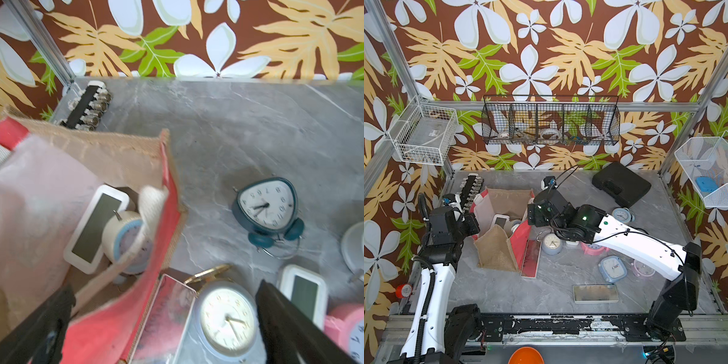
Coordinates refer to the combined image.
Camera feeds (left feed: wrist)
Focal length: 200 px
Input: Which direction and how far sideways to align the fingertips with the small digital clock near (307, 289) (centimeters)?
Output: right 19.6
Input: Which direction and how far sideways to align the fingertips with the teal clock near (267, 208) (centimeters)?
Output: right 16.2
Input: Which direction and how far sideways to align the fingertips with the red-framed tray near (166, 318) (centimeters)?
Output: right 0.8
Input: Find the distance between the small digital clock near (307, 289) and the camera. [centimeters] Digits only.
Output: 27.4
Input: What distance along the pointing axis separates the jaws from the teal clock near (267, 208) (centimeters)? Digits only.
Output: 20.3
Input: What is the vertical displacement of the red-framed tray near (166, 318) from the gripper axis in the gripper frame (centimeters)?
Output: down 23.3
Input: How far must the end effector move forward until its tips are level with the red-framed tray near (166, 318) (centimeters)? Digits only.
Output: 13.3
